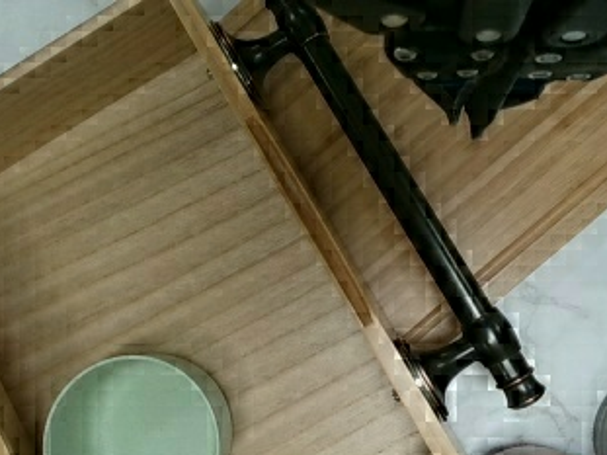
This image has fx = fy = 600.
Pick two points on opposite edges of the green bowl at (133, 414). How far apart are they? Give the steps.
Physical size ≈ 10.9 cm
Edges: (49, 411), (229, 411)
Size in the image = 229 − 49 = 180 px
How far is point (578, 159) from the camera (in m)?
0.433
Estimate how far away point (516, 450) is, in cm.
42.5
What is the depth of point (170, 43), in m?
0.422
